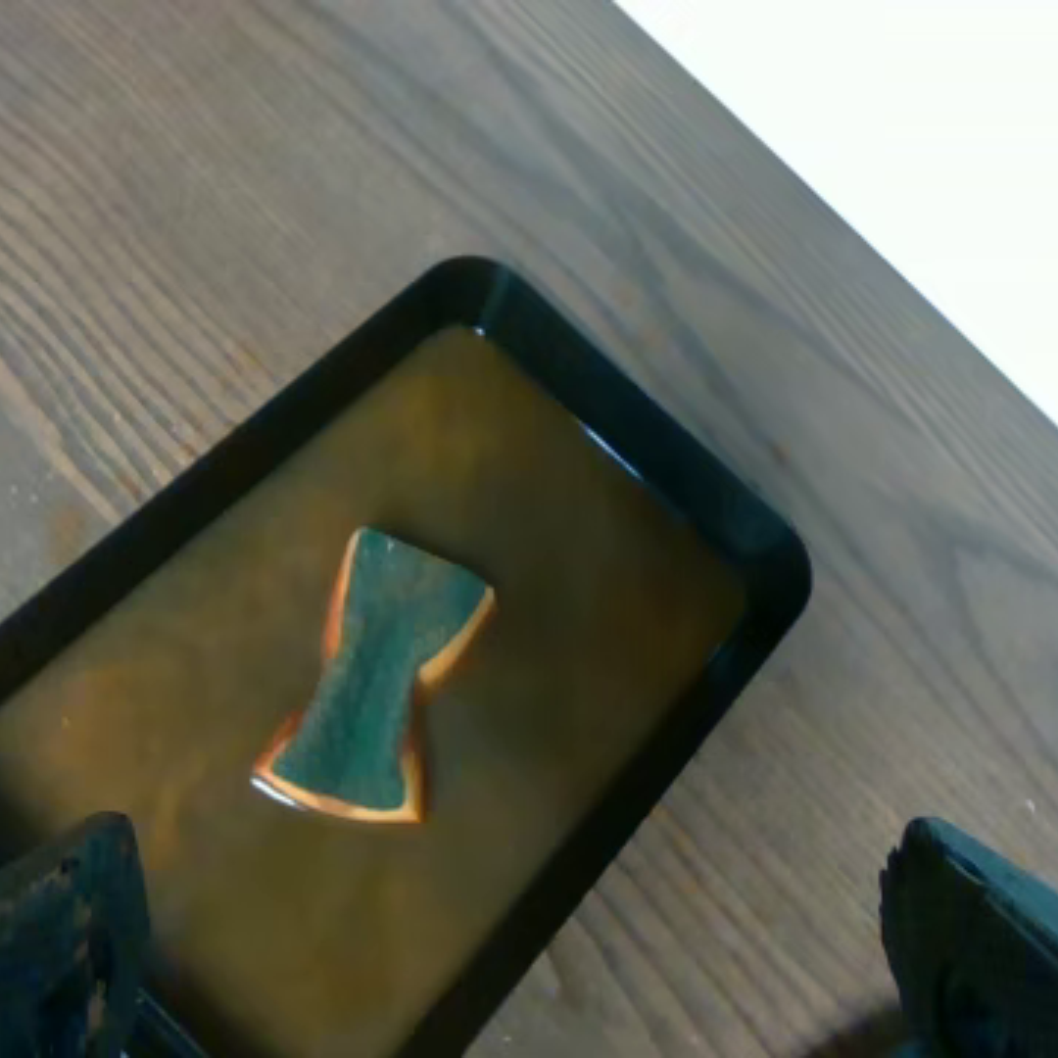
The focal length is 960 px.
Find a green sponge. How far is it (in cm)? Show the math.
Pixel: (377, 674)
Opposite edges: (329, 813), (433, 557)
Apparent size = sqrt((433 - 329)**2 + (813 - 557)**2) = 276 px
True size ~ 9.0 cm
Distance from the camera = focal length * true size / apparent size = 960 * 9.0 / 276 = 31.3 cm
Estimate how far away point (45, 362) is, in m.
0.353
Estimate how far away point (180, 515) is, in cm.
32.4
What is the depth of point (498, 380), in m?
0.391
